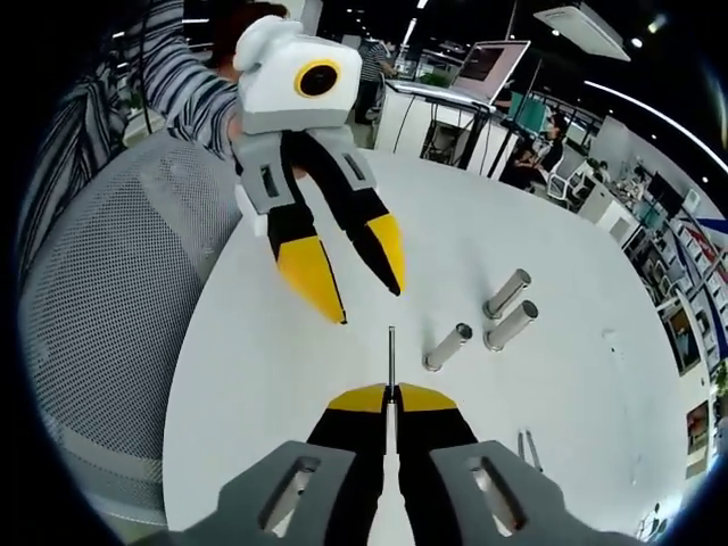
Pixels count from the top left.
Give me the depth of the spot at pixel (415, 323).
About 23 centimeters.

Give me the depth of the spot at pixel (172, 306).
About 18 centimeters.

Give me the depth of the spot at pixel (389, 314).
About 23 centimeters.

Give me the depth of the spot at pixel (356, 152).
About 15 centimeters.

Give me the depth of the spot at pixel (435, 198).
About 39 centimeters.

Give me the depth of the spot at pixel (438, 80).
About 261 centimeters.

